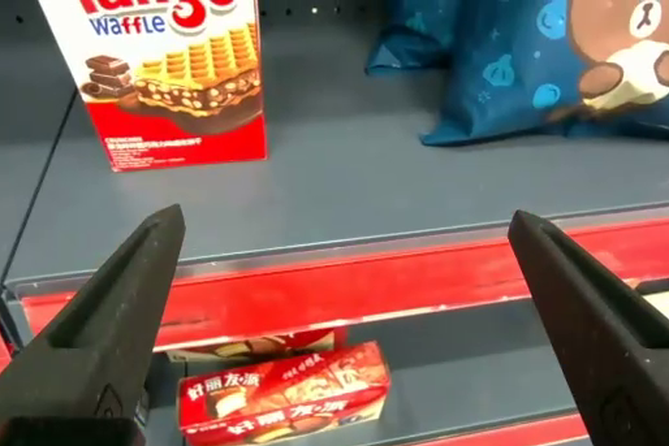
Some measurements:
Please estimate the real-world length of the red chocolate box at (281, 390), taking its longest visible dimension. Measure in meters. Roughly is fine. 0.24 m end to end.
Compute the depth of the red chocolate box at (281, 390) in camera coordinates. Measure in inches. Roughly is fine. 19 in from the camera.
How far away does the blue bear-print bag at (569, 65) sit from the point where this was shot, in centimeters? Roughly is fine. The depth is 25 cm.
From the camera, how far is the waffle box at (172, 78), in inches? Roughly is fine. Close to 9 in.
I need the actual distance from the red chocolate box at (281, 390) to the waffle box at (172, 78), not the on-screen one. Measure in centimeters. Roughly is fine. Straight line: 36 cm.
